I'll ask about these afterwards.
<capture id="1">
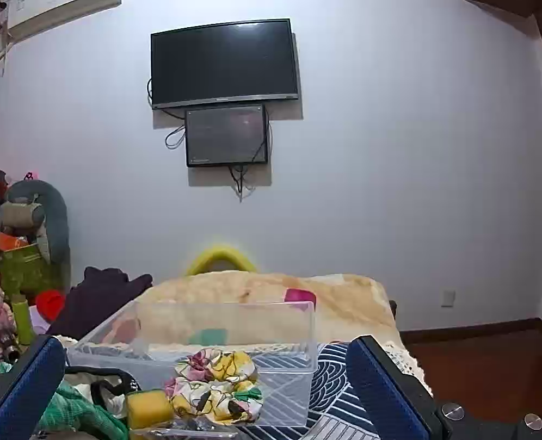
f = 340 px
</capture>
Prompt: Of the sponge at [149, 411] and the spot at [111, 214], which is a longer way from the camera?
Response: Probably the spot at [111, 214].

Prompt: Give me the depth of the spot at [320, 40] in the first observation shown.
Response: Estimated at 5 feet.

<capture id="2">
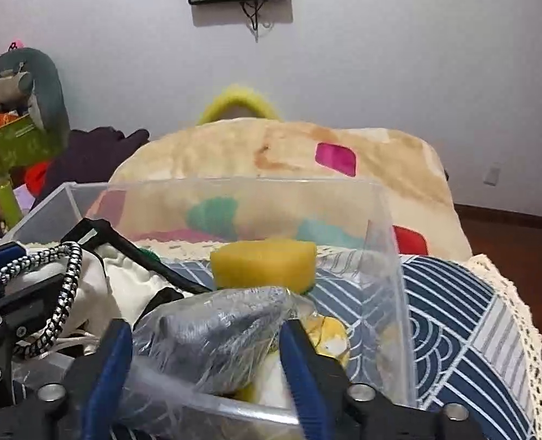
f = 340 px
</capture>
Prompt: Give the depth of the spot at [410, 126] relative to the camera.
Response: It's about 5 feet away.

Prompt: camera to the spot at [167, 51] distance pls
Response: 4 feet.

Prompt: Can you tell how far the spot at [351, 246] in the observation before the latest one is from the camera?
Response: I'd say 6 feet.

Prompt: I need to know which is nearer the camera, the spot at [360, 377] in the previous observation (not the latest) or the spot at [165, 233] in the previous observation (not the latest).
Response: Looks like the spot at [360, 377] in the previous observation (not the latest).

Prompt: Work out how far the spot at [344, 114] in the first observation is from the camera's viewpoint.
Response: I'd say 5 feet.

